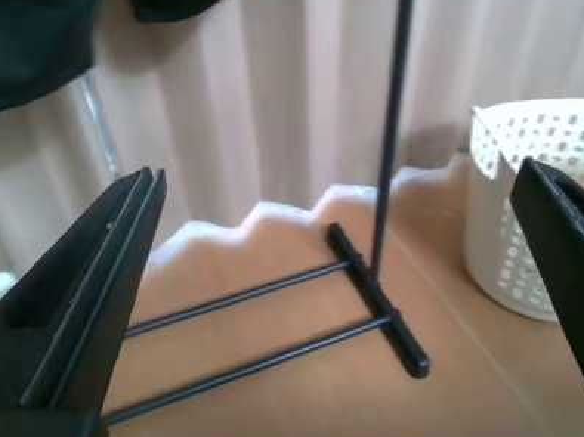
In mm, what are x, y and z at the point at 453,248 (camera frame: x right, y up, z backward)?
(382, -72, -1143)

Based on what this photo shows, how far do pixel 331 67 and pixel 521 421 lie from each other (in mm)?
776

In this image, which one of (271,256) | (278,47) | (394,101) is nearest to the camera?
(394,101)

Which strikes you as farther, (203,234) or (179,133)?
(203,234)

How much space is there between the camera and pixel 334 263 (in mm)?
1090

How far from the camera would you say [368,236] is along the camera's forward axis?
118.4 cm

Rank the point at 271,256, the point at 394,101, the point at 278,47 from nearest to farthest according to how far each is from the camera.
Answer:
the point at 394,101
the point at 278,47
the point at 271,256

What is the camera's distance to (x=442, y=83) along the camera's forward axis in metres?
1.159

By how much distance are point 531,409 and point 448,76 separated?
0.746 m

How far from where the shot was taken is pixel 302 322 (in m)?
1.004

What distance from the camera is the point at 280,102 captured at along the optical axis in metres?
1.034

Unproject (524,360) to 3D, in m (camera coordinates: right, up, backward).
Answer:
(0.442, -0.272, -0.917)

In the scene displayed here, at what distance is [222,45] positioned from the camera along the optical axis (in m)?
0.910

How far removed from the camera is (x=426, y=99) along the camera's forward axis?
117.8 cm

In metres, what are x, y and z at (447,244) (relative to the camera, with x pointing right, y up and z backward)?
(0.371, -0.061, -1.152)

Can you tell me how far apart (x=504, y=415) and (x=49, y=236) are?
930mm

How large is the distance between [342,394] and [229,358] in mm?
226

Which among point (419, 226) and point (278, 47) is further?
point (419, 226)

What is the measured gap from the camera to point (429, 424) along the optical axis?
2.746ft

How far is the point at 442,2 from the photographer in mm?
1019

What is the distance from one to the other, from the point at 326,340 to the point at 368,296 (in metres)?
0.143

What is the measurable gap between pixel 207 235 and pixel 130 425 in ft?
1.536

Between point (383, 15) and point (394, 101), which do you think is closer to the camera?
point (394, 101)
